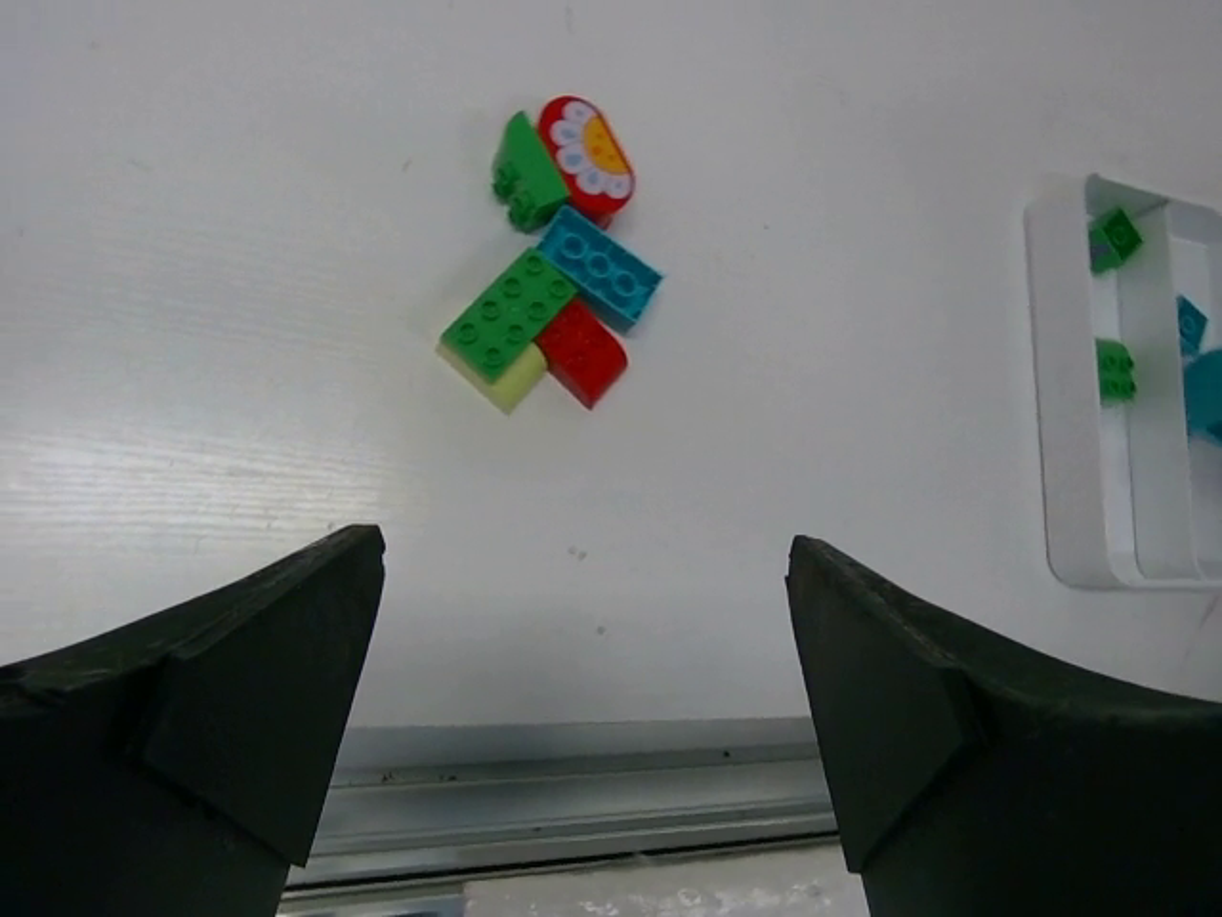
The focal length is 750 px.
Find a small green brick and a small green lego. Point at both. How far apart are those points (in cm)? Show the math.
Small green brick: pixel (493, 329), depth: about 34.6 cm
Small green lego: pixel (1114, 237), depth: about 51.0 cm
Offset across the image: about 41.1 cm
Depth offset = 51.0 - 34.6 = 16.4 cm
Total distance = sqrt(offset across the image^2 + depth offset^2) = sqrt(41.1^2 + 16.4^2) = 44.3 cm
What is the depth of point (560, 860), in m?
0.363
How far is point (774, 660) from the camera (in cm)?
40.6
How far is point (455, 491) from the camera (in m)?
0.360
